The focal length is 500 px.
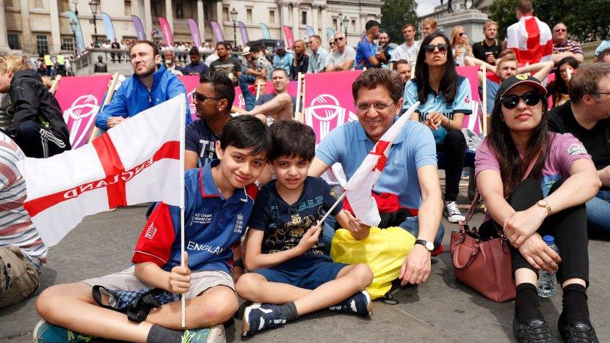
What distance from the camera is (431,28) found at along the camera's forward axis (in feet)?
29.4

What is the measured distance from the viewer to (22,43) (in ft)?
164

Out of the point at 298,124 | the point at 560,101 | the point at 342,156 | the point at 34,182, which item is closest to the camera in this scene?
the point at 34,182

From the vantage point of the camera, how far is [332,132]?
3.39m

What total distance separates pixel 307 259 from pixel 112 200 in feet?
3.55

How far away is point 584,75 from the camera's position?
3.60 m

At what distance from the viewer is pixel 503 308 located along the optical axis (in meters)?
2.65

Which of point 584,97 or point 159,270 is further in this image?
point 584,97

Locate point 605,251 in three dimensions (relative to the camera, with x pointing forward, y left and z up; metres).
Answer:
(3.60, -2.18, -0.58)

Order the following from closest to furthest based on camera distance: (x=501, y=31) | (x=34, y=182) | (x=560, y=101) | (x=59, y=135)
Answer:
(x=34, y=182), (x=59, y=135), (x=560, y=101), (x=501, y=31)

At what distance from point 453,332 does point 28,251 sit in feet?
8.16

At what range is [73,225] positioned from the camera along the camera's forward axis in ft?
7.27

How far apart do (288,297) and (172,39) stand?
2152 inches

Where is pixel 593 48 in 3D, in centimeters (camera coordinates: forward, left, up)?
(1695, -979, 420)

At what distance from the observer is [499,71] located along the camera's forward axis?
650cm

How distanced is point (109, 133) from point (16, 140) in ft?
10.1

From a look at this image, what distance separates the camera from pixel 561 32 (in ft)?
28.1

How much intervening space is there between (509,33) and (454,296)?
648cm

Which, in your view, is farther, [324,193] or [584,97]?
[584,97]

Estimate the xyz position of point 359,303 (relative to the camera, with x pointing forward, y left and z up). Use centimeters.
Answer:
(256, -28, -68)

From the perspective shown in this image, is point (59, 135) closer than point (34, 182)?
No

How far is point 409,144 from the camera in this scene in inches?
127

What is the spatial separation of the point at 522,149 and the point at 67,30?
57.6 meters
